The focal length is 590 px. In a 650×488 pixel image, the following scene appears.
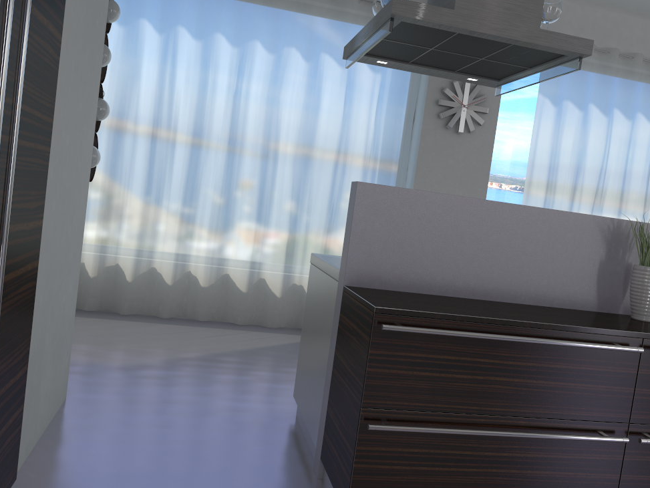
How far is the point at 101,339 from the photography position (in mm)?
4327

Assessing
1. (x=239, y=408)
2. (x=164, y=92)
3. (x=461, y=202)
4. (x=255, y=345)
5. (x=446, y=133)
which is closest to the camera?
(x=461, y=202)

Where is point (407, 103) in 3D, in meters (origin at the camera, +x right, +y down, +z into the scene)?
(0.77, -1.31, 5.52)

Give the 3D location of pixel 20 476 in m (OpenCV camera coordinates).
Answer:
(-1.17, 0.89, 2.28)

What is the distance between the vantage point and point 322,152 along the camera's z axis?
214 inches

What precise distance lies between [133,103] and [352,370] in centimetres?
374

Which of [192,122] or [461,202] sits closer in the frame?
[461,202]

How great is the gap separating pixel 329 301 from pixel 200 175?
2.88m

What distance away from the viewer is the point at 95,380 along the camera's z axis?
3.46 meters

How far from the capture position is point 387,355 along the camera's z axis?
82.4 inches

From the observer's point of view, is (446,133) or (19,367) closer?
(19,367)

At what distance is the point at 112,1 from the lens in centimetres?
407

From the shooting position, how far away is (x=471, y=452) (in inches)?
86.3

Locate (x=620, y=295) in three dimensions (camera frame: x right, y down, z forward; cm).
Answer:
(140, 24, 280)

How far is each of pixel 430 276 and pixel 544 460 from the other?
853 millimetres

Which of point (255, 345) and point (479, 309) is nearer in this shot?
point (479, 309)

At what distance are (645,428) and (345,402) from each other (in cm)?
119

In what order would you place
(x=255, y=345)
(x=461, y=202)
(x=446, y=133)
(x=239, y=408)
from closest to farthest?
(x=461, y=202)
(x=239, y=408)
(x=255, y=345)
(x=446, y=133)

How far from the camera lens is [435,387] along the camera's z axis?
84.3 inches

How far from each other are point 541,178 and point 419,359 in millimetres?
4315

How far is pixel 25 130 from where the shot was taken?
170 centimetres

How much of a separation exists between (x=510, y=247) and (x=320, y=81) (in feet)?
10.6

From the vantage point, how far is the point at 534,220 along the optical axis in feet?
8.79
